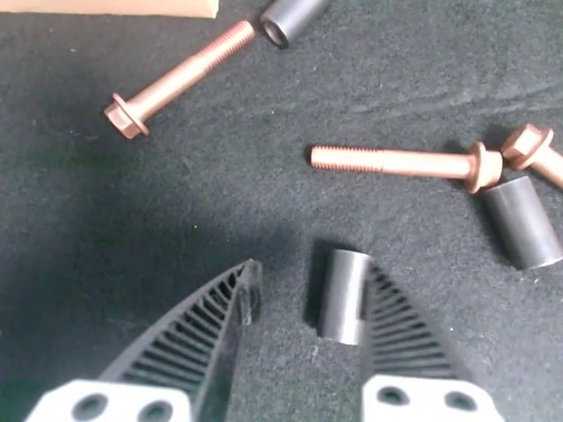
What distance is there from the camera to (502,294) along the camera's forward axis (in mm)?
168

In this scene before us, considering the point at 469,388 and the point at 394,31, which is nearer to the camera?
the point at 469,388

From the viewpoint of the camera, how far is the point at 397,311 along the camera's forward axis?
4.09 inches

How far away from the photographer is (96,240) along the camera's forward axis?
17.9 centimetres

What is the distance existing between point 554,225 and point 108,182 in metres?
0.197

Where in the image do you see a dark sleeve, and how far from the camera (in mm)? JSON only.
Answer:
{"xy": [342, 294], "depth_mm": 156}

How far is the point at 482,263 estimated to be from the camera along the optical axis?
170mm

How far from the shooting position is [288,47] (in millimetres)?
190

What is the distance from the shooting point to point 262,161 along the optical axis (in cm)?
18.1

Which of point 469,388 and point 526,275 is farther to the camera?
point 526,275

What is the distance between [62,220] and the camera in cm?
18.0

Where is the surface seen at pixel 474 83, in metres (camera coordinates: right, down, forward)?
(0.090, -0.056, 0.184)

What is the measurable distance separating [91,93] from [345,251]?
13.9 cm

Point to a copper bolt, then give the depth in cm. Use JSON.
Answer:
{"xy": [399, 160], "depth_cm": 17.0}

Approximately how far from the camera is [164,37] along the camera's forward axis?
7.65 inches

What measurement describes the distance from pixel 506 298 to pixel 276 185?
0.108 meters

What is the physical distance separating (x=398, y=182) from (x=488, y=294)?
0.060 meters

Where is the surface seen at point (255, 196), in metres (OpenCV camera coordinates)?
(-0.010, -0.004, 0.179)
